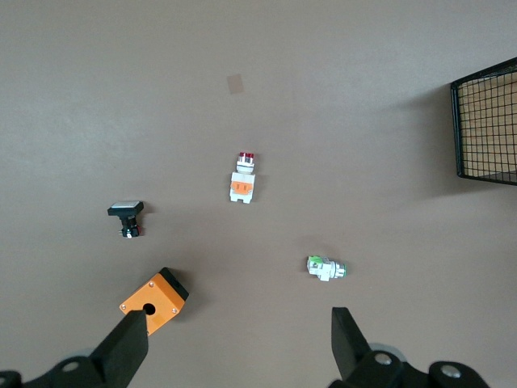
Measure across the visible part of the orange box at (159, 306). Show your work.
True size ~ 7.2 cm
Edges: (142, 286), (170, 319)
Apparent size = sqrt((170 - 142)**2 + (319 - 286)**2) = 43 px
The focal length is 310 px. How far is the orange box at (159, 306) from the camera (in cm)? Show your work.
Depth = focal length * true size / apparent size = 310 * 7.2 / 43 = 51.9 cm
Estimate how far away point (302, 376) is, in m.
0.595
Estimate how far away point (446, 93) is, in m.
0.507
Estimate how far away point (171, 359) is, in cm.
60.1
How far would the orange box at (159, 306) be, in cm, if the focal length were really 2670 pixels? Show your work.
Depth = focal length * true size / apparent size = 2670 * 7.2 / 43 = 447.1 cm
